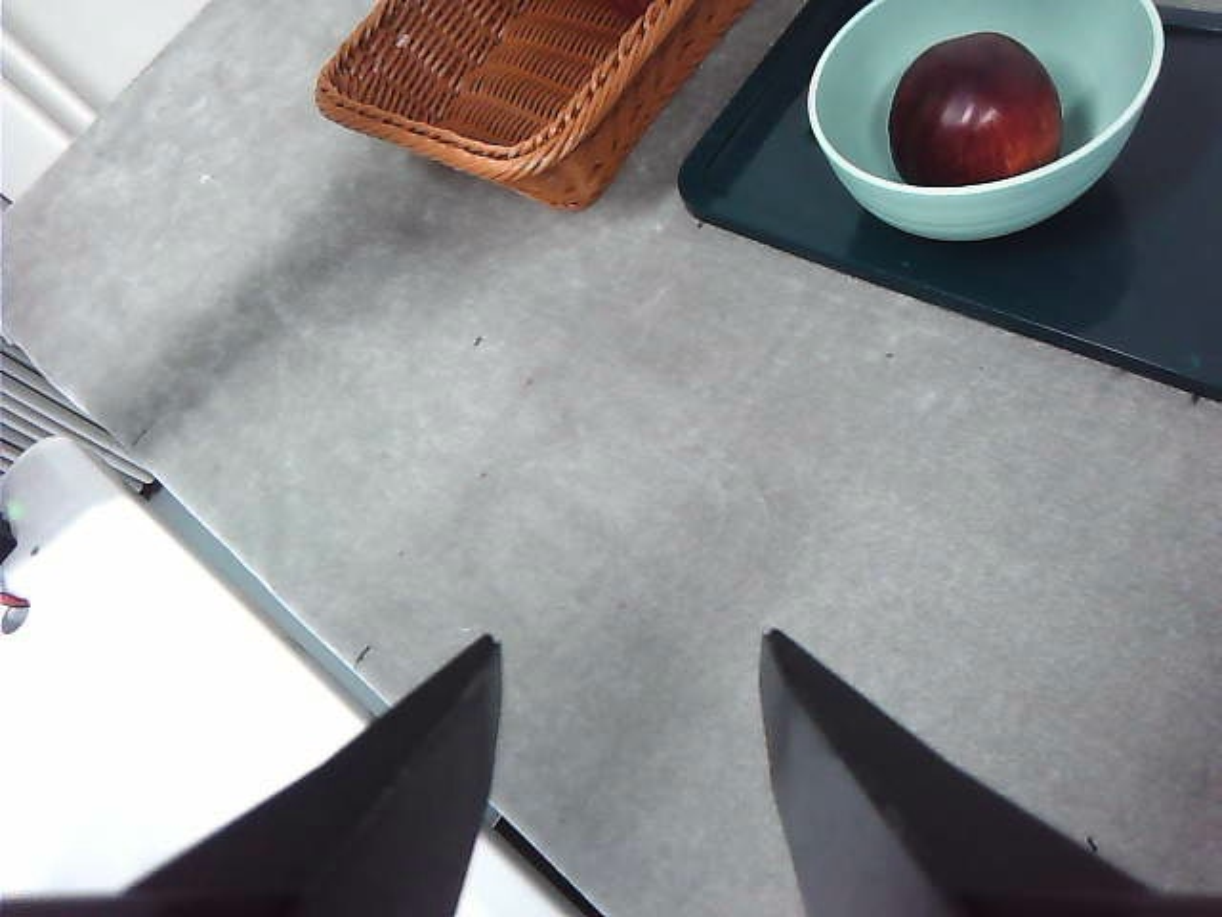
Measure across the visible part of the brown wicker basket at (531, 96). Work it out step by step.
Actual span ≈ 18.4 cm
Edge pixels: (317, 104), (663, 104)
Span in pixels = 663 - 317 = 346 px
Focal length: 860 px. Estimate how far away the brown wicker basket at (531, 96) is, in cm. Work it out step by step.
Depth = focal length · actual span / span in pixels = 860 · 18.4 / 346 = 45.7 cm
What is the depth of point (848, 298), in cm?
36.0
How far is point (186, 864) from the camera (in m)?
0.071
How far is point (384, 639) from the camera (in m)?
0.366
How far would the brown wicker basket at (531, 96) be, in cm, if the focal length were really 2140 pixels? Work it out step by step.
Depth = focal length · actual span / span in pixels = 2140 · 18.4 / 346 = 113.8 cm
